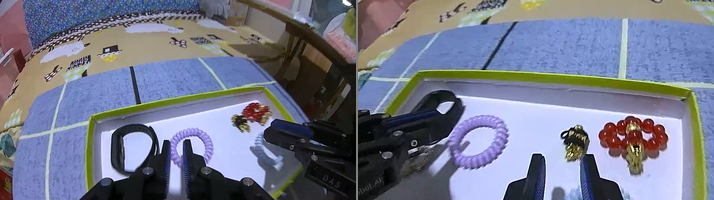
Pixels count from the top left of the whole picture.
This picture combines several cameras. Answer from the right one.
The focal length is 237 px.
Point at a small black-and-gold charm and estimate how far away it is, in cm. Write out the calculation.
Location: (575, 145)
Opposite edges: (564, 145), (589, 140)
Size in the image = sqrt((589 - 564)^2 + (145 - 140)^2) = 25 px
Real size: about 1.8 cm
Distance = focal length * real size / size in the image = 237 * 1.8 / 25 = 17.1 cm
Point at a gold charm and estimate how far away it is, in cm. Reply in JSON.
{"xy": [635, 158], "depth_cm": 13.9}
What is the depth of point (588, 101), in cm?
19.0
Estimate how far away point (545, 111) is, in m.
0.203
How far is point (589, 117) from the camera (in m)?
0.191
